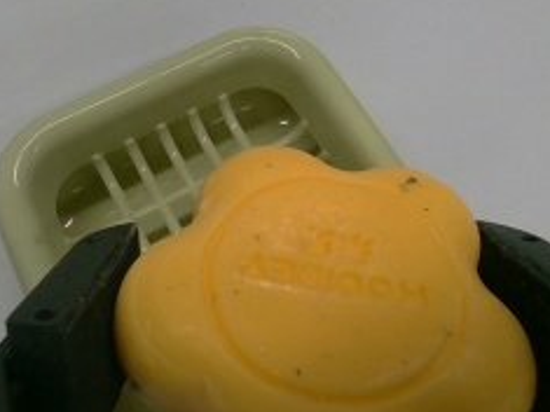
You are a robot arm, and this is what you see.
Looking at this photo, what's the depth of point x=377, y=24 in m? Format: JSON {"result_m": 0.167}
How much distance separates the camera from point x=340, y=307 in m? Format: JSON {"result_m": 0.065}
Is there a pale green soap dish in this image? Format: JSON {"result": true}
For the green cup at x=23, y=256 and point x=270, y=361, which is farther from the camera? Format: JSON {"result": null}
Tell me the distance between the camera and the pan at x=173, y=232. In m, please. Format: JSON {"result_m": null}
